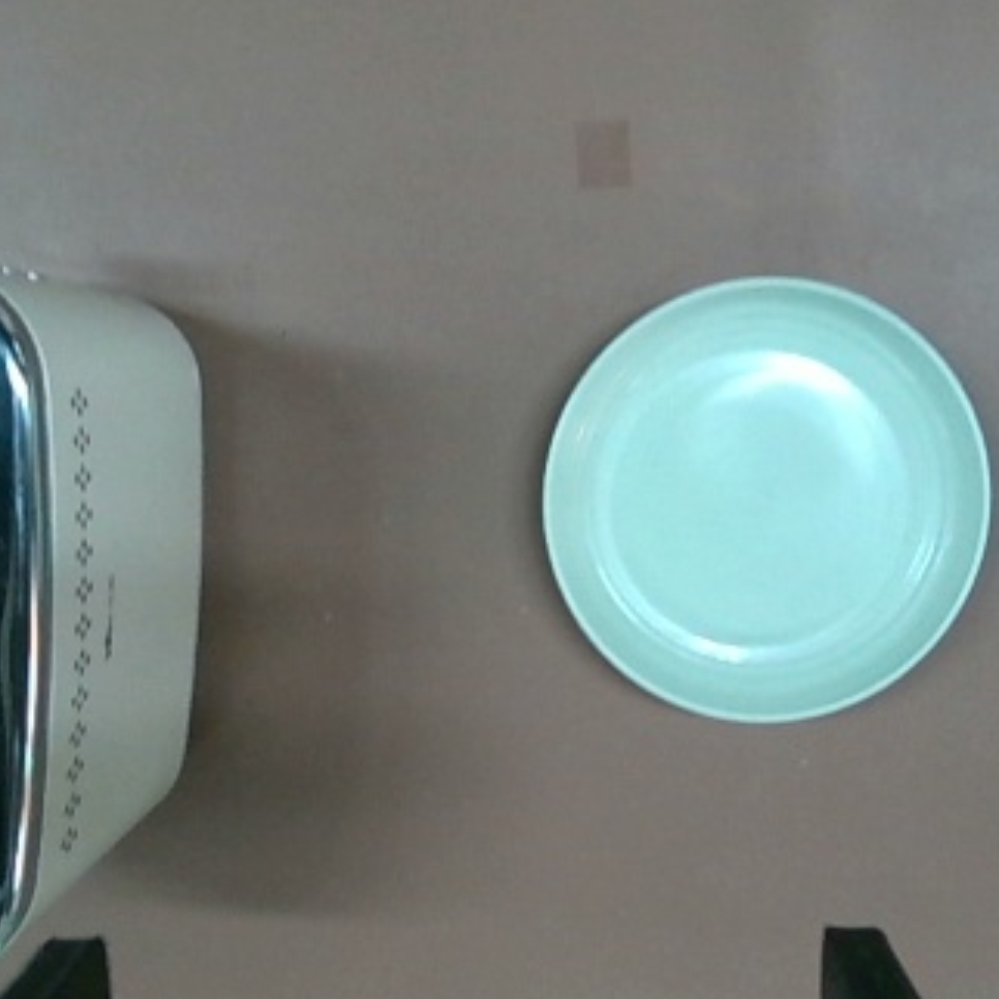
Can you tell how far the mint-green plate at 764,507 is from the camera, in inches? approximately 21.7 inches
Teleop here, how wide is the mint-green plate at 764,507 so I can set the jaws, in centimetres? approximately 19.8 centimetres
